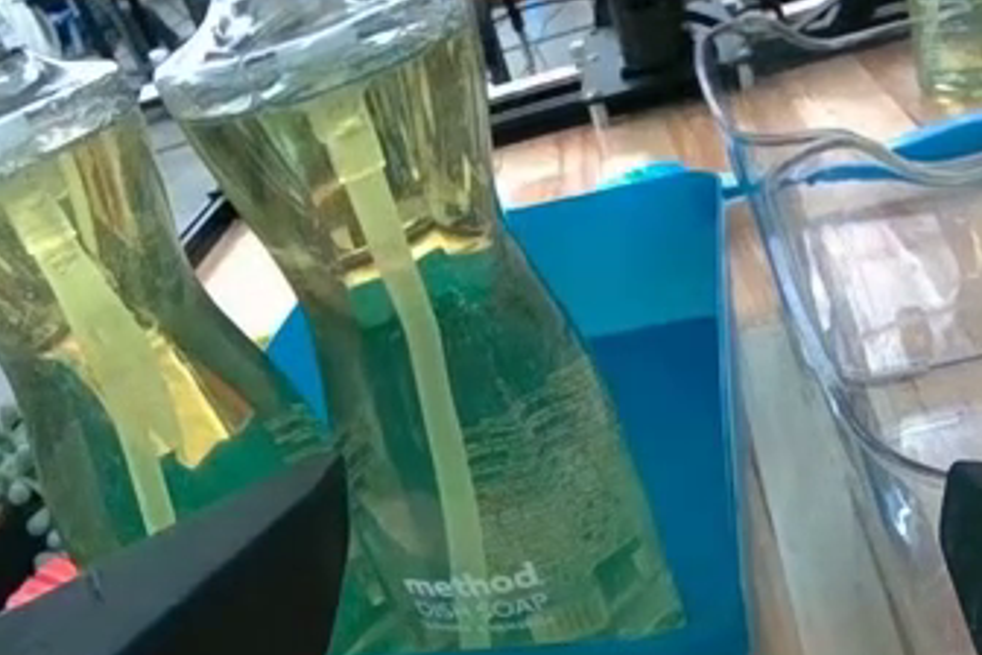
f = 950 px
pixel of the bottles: (381, 311)
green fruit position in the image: can't see any green fruit
